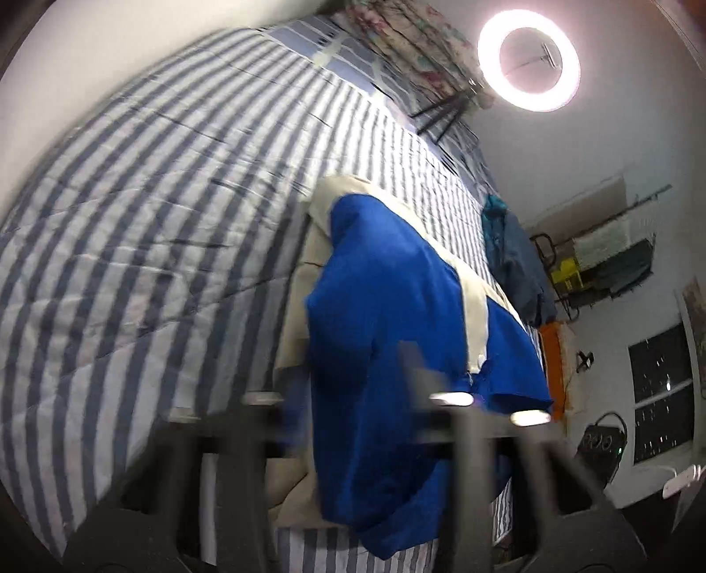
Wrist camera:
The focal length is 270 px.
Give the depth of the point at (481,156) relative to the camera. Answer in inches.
44.5 in
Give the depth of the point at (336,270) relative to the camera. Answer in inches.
5.0 in
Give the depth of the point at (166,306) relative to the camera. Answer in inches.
4.7 in
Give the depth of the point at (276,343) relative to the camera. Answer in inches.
6.2 in
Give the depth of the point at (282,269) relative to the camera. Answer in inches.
7.1 in
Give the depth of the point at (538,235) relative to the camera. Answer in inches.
74.8 in
